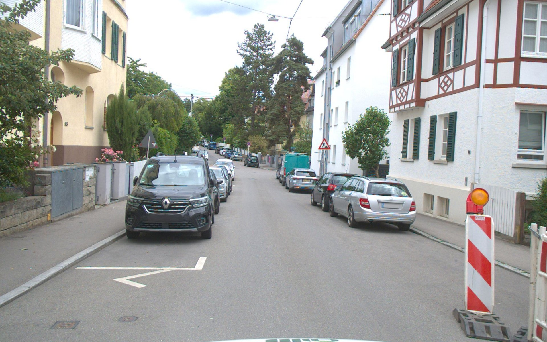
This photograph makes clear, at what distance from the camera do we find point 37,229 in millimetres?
9942

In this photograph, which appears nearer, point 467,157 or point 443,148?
point 467,157

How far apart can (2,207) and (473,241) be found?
26.4ft

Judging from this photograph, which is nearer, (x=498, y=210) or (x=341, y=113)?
(x=498, y=210)

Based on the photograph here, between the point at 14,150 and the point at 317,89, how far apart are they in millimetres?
37032

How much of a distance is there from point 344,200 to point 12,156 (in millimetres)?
9294

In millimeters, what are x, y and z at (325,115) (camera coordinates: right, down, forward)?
(4046, -4239, 39065)

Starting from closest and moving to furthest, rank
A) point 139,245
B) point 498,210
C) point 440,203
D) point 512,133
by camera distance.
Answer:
1. point 139,245
2. point 498,210
3. point 512,133
4. point 440,203

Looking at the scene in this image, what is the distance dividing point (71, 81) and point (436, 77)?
1342cm

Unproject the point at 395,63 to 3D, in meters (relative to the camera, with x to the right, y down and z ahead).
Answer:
(5.25, -4.46, 20.47)

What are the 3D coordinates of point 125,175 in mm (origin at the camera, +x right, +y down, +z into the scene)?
(-5673, 277, 17093)

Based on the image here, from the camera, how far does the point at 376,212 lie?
12467 mm

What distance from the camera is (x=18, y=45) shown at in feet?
23.5

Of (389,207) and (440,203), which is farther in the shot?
(440,203)

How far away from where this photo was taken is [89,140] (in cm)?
1891

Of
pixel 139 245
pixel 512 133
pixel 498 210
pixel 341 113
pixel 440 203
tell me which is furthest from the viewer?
pixel 341 113

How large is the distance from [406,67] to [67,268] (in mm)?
16257

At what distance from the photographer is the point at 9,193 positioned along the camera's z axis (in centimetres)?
975

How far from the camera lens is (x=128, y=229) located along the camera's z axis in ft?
35.4

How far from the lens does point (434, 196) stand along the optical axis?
16875 millimetres

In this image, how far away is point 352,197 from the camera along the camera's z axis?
44.1 feet

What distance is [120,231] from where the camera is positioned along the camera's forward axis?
34.3 ft

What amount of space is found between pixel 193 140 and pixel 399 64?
24332 mm
